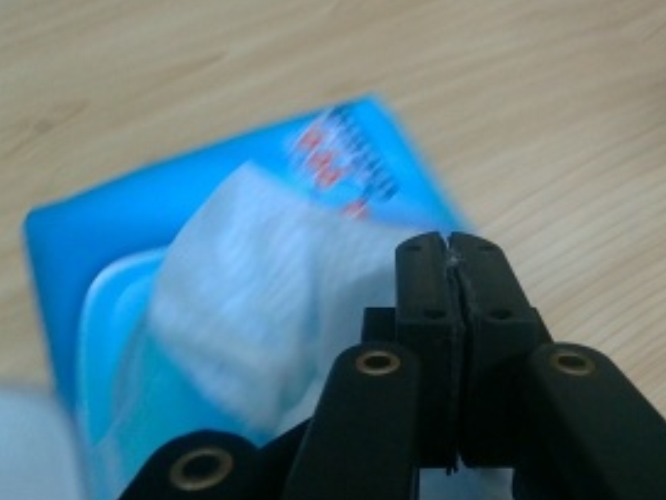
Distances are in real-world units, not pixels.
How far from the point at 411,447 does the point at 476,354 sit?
0.083 feet

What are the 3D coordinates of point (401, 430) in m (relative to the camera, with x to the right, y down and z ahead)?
(0.008, 0.021, 0.060)

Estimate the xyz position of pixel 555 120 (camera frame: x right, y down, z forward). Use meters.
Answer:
(0.106, -0.062, 0.243)

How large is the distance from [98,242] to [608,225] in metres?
0.189

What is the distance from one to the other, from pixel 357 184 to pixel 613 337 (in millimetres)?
115

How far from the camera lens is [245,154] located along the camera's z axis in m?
0.165

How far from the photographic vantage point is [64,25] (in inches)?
12.23

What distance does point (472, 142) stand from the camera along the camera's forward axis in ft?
0.789

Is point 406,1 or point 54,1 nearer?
point 406,1

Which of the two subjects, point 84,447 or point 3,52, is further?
point 3,52

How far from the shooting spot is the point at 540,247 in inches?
8.22

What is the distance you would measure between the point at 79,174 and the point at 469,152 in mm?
177

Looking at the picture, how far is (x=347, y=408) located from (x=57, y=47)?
0.307 meters

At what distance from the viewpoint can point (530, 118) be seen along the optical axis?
0.803 ft

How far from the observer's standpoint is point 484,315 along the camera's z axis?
79 millimetres

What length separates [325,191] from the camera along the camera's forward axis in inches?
6.07

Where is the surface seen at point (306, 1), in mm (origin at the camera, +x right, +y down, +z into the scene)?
(-14, -141, 304)

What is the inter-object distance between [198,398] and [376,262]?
0.158 ft

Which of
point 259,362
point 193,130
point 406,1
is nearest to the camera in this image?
point 259,362

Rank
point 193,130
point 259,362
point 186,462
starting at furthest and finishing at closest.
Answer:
1. point 193,130
2. point 259,362
3. point 186,462

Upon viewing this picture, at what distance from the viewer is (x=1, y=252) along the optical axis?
235 millimetres

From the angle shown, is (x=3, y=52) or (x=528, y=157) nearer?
(x=528, y=157)

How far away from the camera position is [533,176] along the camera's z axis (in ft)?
0.745
